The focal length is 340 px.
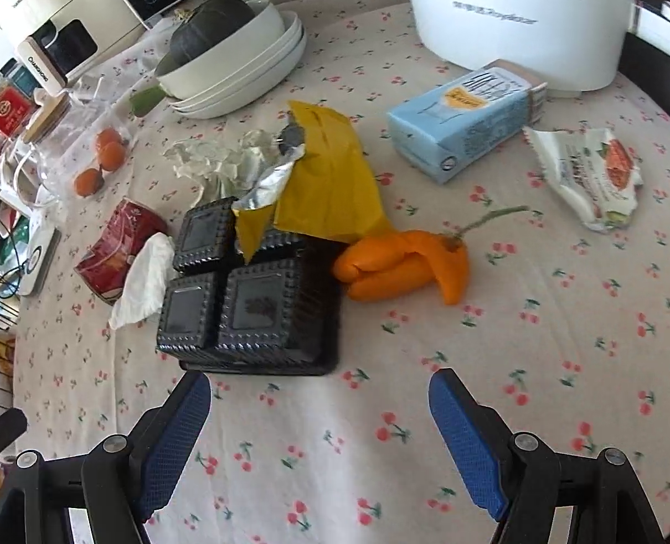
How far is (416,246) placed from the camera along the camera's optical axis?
0.155m

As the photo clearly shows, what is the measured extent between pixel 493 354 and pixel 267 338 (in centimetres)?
10.9

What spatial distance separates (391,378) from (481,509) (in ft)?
0.260

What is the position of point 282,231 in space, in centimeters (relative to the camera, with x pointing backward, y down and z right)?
(-17.4, -2.1, -2.7)

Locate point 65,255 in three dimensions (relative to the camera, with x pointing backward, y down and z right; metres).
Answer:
(-0.313, -0.023, -0.320)

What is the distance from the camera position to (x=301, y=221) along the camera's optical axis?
0.535ft

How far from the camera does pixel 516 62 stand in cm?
20.4

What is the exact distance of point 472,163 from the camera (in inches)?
8.16

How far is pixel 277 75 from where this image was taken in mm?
293

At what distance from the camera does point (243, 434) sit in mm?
176

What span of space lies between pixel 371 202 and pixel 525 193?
0.101 metres

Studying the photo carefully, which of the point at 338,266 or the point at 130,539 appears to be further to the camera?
the point at 338,266

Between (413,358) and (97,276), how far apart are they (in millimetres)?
234

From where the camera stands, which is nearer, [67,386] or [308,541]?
[308,541]

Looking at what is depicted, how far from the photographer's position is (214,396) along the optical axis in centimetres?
19.1

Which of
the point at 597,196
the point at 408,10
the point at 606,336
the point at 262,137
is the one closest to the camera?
the point at 606,336

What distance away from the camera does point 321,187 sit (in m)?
0.174

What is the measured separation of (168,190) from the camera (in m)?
0.293

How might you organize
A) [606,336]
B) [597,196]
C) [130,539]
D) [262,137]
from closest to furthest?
1. [130,539]
2. [606,336]
3. [597,196]
4. [262,137]

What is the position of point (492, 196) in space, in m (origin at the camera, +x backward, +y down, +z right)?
(-0.193, -0.047, 0.098)

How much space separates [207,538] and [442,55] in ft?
1.346

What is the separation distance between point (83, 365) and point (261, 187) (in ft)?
0.779

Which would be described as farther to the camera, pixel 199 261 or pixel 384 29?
pixel 384 29
